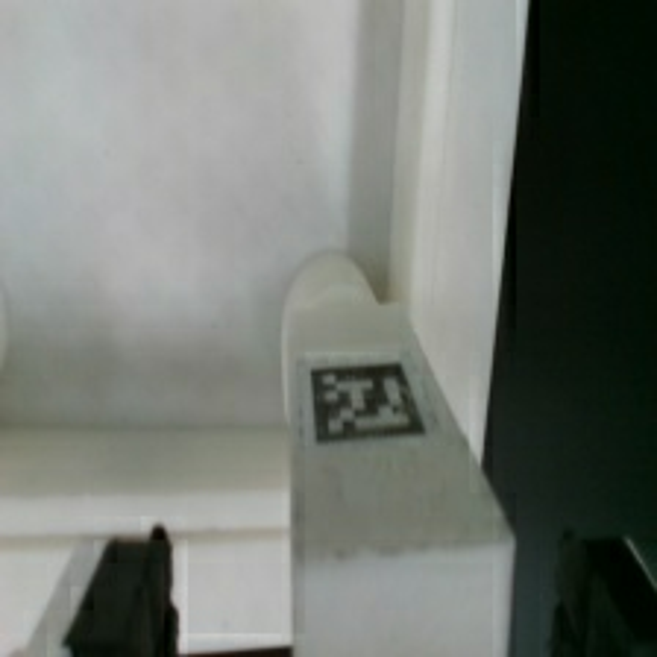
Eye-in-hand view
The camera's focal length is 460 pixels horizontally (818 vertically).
viewer distance to the leg at (x=376, y=441)	0.08 meters
depth order the spot at pixel (x=503, y=470) vs the spot at pixel (x=353, y=80) - farther	The spot at pixel (x=503, y=470)
proximity winner the spot at pixel (x=470, y=505) vs the spot at pixel (x=16, y=432)	The spot at pixel (x=470, y=505)
farther of the spot at pixel (x=605, y=162) and the spot at pixel (x=24, y=585)	The spot at pixel (x=605, y=162)
camera depth of the spot at pixel (x=48, y=309)	0.14 meters
spatial distance the spot at pixel (x=503, y=470) to the leg at (x=376, y=441)	0.12 meters
line length the spot at pixel (x=48, y=309) to the spot at pixel (x=605, y=162)	0.19 meters
true distance the spot at pixel (x=24, y=585) to the spot at pixel (x=470, y=505)	0.12 meters
